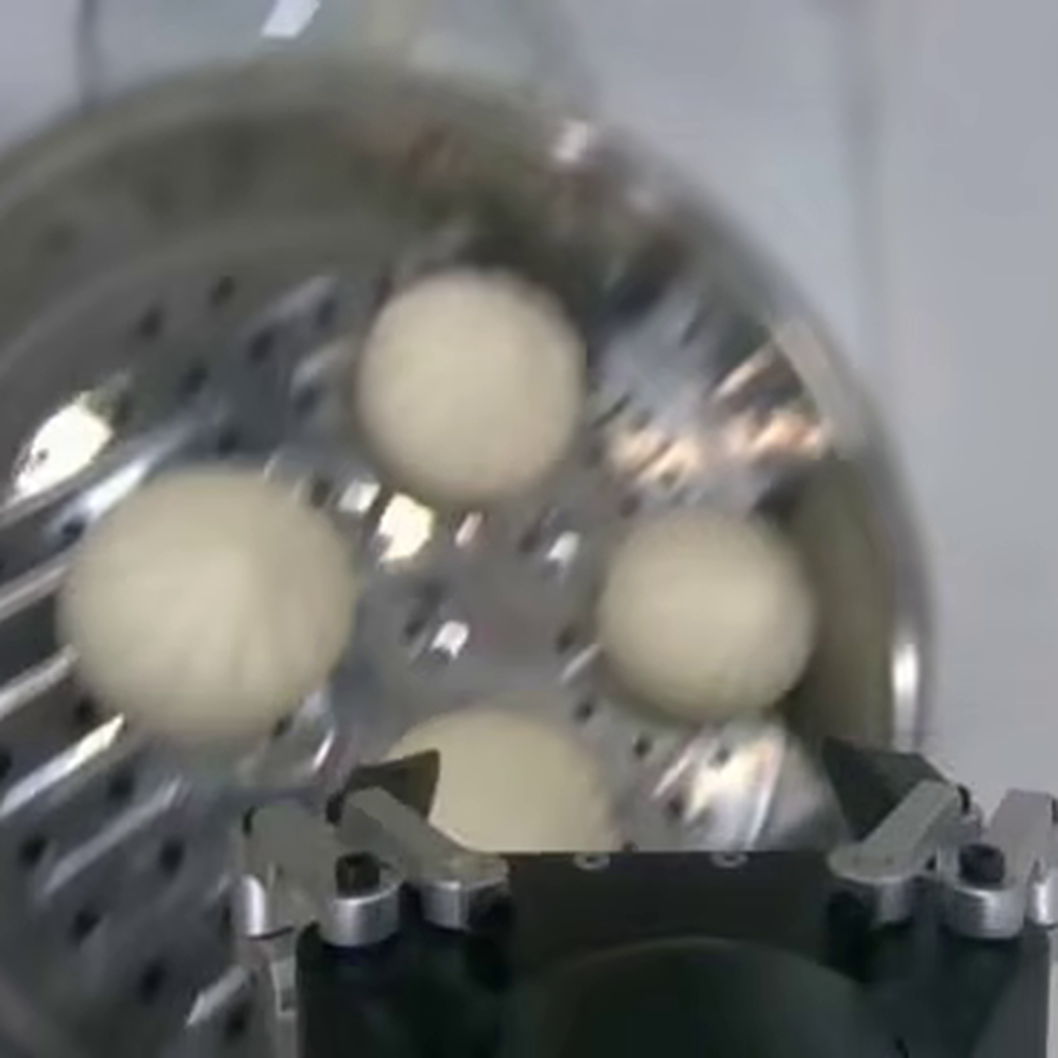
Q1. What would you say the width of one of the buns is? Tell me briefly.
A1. Roughly 7.1 cm.

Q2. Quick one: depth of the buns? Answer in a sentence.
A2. The depth is 23.4 cm.

